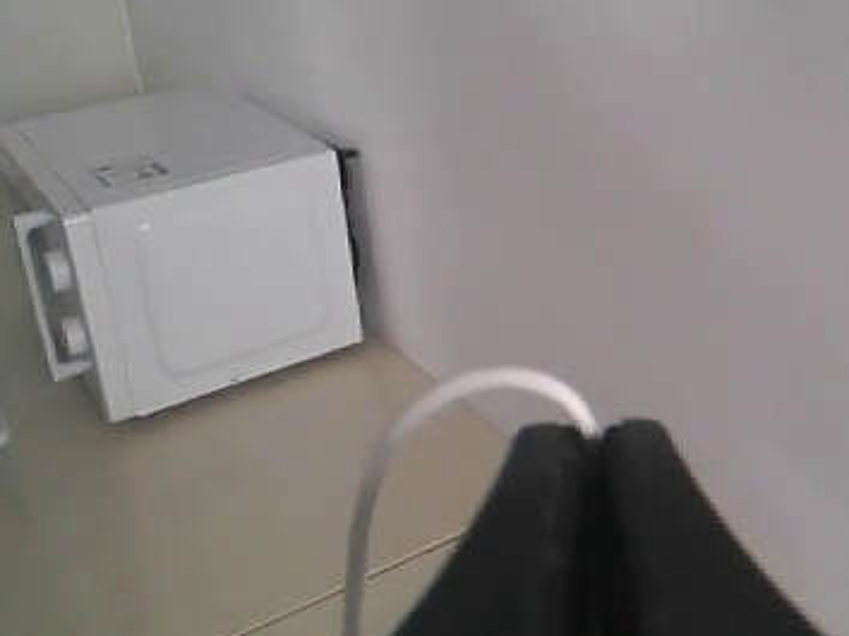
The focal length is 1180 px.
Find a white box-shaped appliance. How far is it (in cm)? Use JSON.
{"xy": [169, 255], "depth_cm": 126.4}
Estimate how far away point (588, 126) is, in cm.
88.2
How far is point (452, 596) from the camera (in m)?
0.085
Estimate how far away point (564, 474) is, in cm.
10.4
